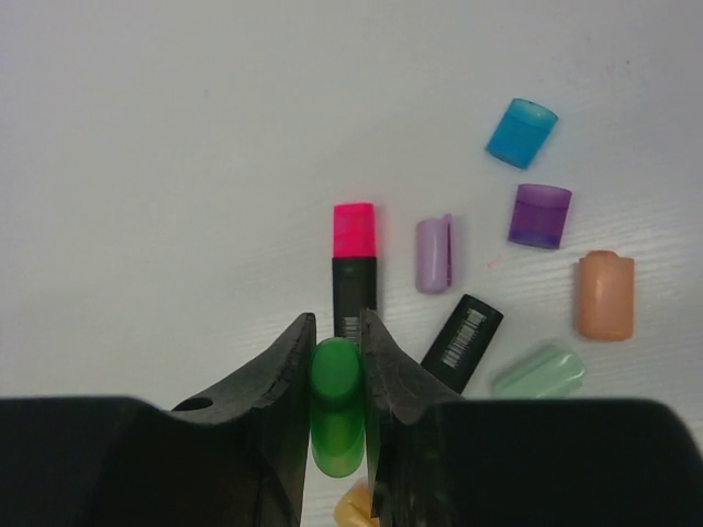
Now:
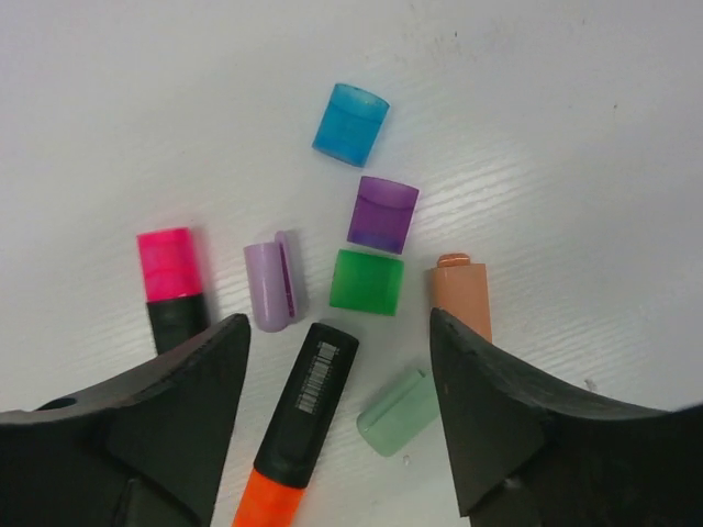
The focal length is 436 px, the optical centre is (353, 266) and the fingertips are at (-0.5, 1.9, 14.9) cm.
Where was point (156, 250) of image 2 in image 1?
[346, 219]
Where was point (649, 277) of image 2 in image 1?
out of view
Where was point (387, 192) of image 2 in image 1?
[543, 196]
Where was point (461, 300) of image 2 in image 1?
[607, 290]
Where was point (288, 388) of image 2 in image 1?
[438, 341]
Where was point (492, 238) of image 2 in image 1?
[643, 241]
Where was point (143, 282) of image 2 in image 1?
[332, 242]
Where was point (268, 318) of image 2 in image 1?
[429, 282]
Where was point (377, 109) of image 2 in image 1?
[547, 120]
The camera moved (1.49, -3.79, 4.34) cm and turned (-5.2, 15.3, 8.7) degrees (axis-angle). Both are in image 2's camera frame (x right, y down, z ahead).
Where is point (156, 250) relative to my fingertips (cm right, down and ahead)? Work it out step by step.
Same point in image 1: (346, 219)
Lens distortion: small
Without the rotation = (346, 219) rotated by (5.2, -15.3, -8.7) degrees = (215, 186)
Disparity in y = 186 - 250 = -64 px
Pixels from centre = 186 - 266 = -80 px
Depth = (focal length × move down - pixels from centre × move ahead) / disparity = (436 × (-3.79) - (-80) × 4.34) / (-64) = (-1652.44 - (-347.2)) / (-64) = -1305.24 / (-64) = 20.4 cm
Right of the camera = (x - centre x) × depth / focal length = (156 - 353) × 20.4 / 436 = -9.2 cm
Down from the camera = (y - centre y) × depth / focal length = (250 - 266) × 20.4 / 436 = -0.7 cm
From the fingertips = (right, down, depth) - fingertips = (-9.2, -0.7, 20.4) - (-0.5, 1.9, 14.9) = (-8.7, -2.6, 5.5) cm
Between the fingers? no
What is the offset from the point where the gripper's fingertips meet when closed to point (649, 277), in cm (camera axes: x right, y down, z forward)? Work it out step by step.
Same point in image 1: out of view, so can't triangulate
Depth ≈ 19.4 cm
Right of the camera ≈ 13.4 cm
Down from the camera ≈ 0.5 cm
From the fingertips = (right, down, depth) - fingertips = (13.4, 0.5, 19.4) - (-0.5, 1.9, 14.9) = (13.9, -1.4, 4.5) cm
Between the fingers? no
